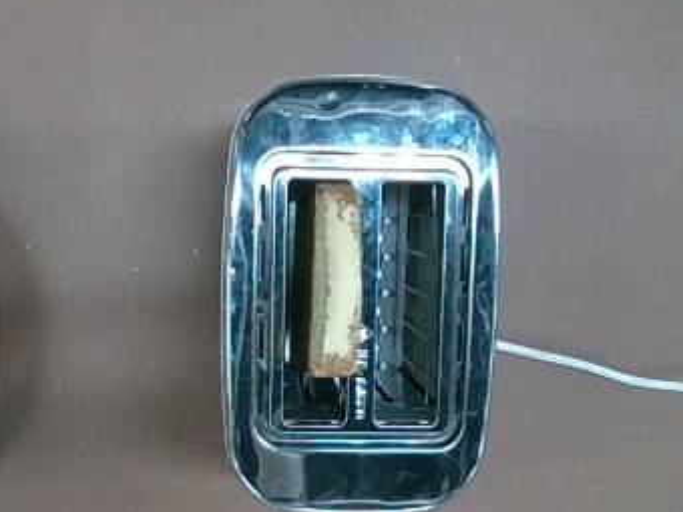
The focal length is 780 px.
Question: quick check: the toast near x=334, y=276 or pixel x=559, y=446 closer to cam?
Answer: the toast near x=334, y=276

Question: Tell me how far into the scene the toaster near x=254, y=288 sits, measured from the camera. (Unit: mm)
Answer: 427 mm

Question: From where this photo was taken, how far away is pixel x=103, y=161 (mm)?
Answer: 587 mm

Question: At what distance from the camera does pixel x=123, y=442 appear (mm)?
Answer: 604 mm

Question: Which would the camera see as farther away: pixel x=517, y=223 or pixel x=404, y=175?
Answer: pixel x=517, y=223

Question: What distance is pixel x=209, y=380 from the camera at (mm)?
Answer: 608 mm

